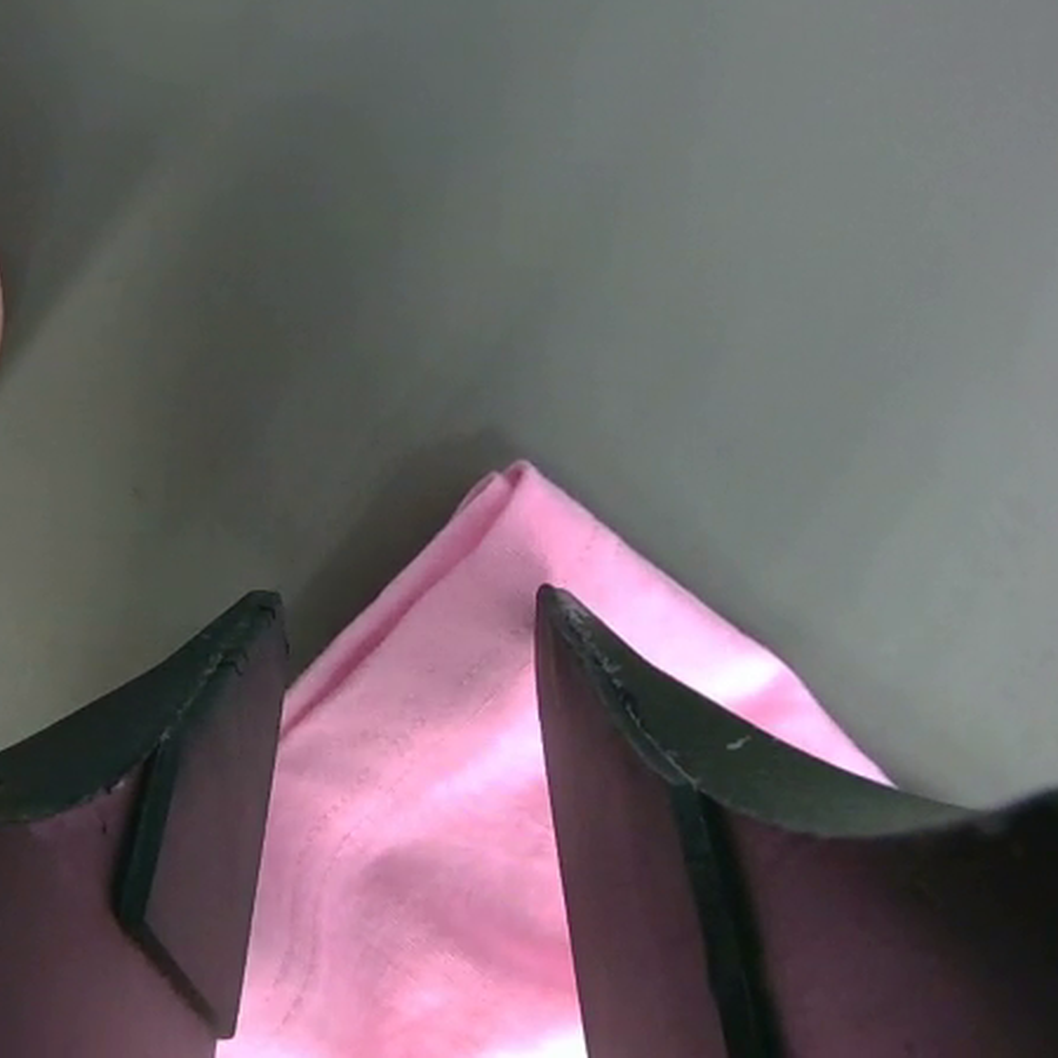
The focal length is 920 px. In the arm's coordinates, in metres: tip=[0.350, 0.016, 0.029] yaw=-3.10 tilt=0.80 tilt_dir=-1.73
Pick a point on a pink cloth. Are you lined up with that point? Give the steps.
Pink cloth: pixel (412, 911)
Spot straight below the gripper: (397, 604)
Offset right in the image: about 0.002 m
Offset up in the image: about -0.054 m
Image right, in the arm's axes = (cos(yaw), sin(yaw)) = (cos(-3.10), sin(-3.10)) = (-0.999, -0.042)
Image up, in the arm's axes = (-sin(yaw), cos(yaw)) = (0.042, -0.999)
Move = offset right * image right + offset up * image up = 0.002 * (-0.999, -0.042) + (-0.054) * (0.042, -0.999) = (-0.004, 0.054) m
Goal = tip + move = (0.350, 0.016) + (-0.004, 0.054) = (0.346, 0.070) m
Distance to move = sqrt((-0.004)^2 + 0.054^2) = 0.054 m
Lined up (within 0.02 m)? 0.054 >= 0.02, so no
